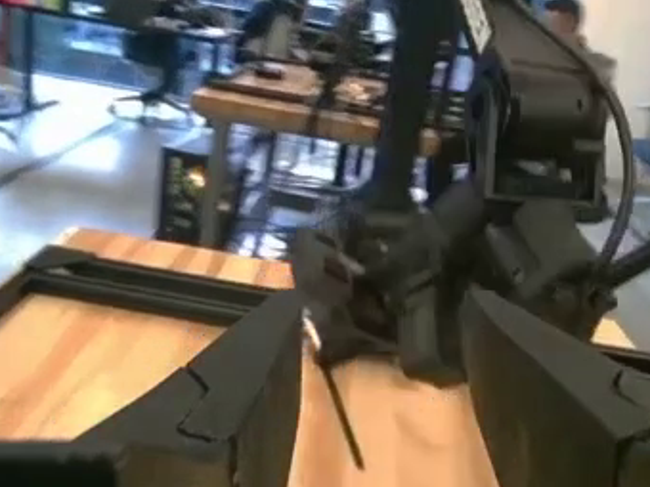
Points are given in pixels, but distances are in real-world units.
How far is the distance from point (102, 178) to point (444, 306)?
11.187 feet

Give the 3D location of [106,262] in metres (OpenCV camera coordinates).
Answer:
(-0.265, 0.023, 0.752)

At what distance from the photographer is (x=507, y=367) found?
86 millimetres

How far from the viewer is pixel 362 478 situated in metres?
0.511

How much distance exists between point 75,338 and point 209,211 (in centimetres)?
142.9

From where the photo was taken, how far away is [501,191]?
35.2 cm

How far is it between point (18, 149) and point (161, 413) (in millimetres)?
4172

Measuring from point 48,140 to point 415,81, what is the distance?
12.875 ft

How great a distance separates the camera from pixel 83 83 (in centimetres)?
451.9

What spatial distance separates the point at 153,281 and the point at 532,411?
0.692 meters

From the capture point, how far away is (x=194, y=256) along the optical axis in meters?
0.827

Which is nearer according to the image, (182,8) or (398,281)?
(398,281)

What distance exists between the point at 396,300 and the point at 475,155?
12.0cm

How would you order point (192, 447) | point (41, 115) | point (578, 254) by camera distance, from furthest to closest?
point (41, 115), point (578, 254), point (192, 447)

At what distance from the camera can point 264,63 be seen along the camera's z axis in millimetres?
2474

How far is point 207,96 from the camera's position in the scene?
72.51 inches

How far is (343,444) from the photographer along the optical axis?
54.6cm

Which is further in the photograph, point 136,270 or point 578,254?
point 136,270

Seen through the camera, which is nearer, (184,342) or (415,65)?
(415,65)

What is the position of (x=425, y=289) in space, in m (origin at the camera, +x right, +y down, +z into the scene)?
(0.066, 0.030, 0.408)

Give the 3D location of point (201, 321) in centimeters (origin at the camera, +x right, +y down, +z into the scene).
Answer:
(-13.6, 8.6, 69.0)

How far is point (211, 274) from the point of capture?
793mm

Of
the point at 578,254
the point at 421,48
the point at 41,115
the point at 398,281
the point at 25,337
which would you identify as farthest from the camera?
the point at 41,115
